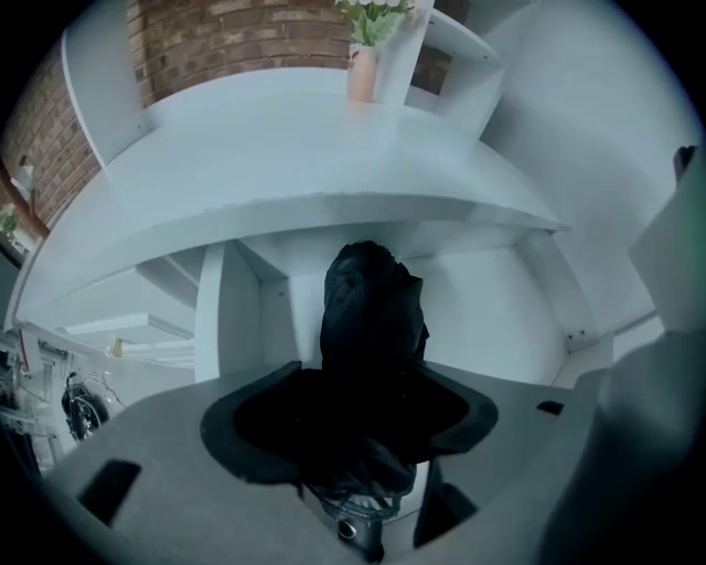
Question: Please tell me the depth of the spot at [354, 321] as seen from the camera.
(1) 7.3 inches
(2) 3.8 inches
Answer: 2

